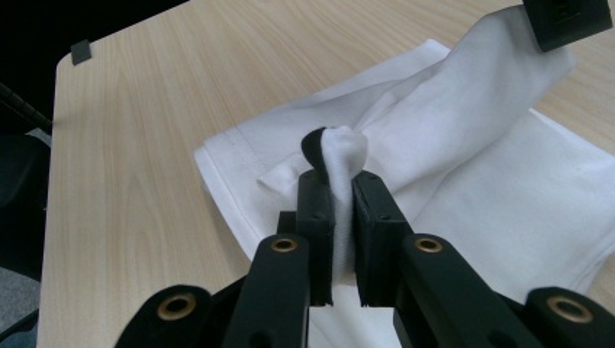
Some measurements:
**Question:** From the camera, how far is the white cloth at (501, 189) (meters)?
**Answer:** 0.166 meters

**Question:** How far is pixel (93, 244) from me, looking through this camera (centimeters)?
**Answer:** 20.0 centimeters

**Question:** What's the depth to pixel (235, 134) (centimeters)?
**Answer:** 21.9 centimeters

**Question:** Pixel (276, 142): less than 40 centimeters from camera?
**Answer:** yes

